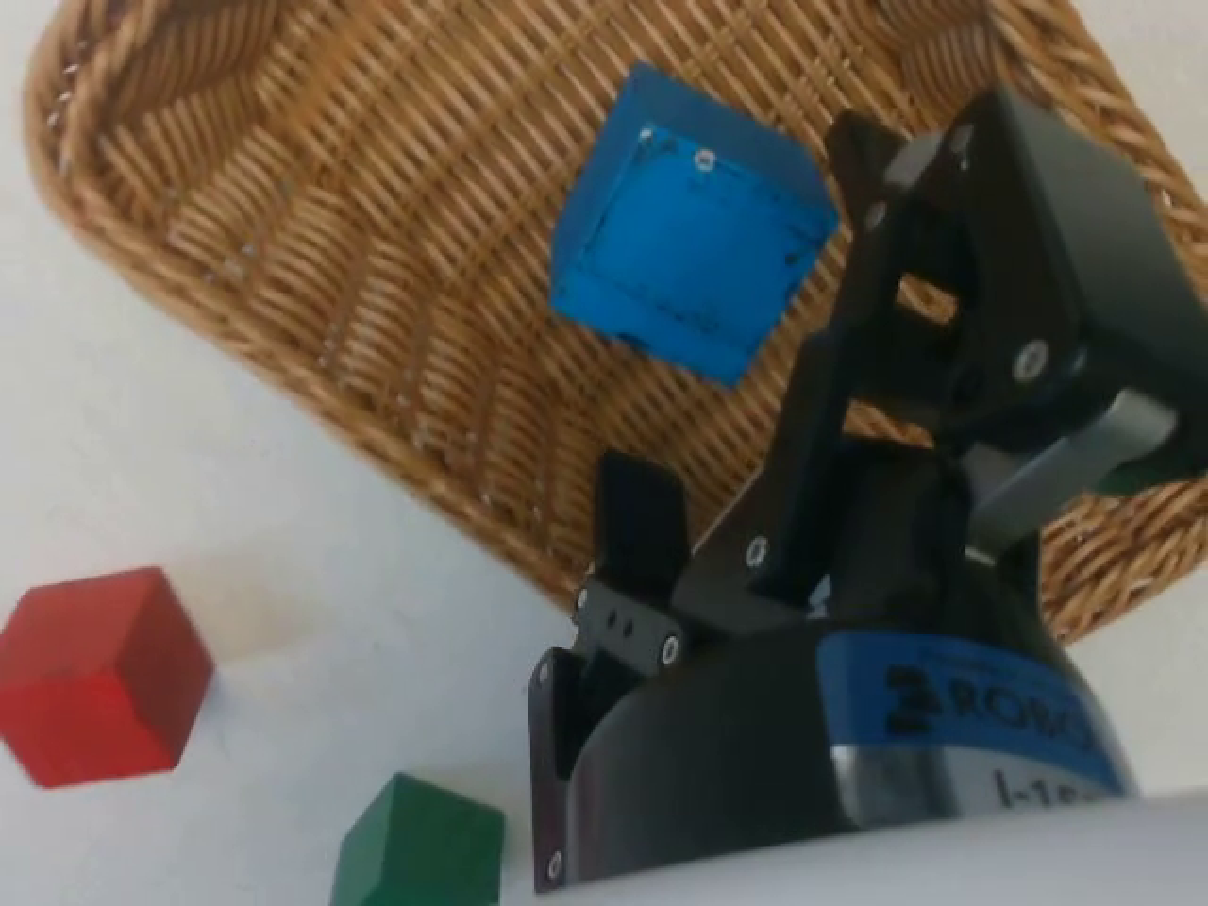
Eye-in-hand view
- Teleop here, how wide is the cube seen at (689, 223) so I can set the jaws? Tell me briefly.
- Just about 2.4 inches.
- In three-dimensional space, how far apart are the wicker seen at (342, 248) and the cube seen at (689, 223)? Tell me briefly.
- Roughly 3.9 inches in a straight line.
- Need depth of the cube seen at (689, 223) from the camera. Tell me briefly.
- Its depth is about 9.9 inches.
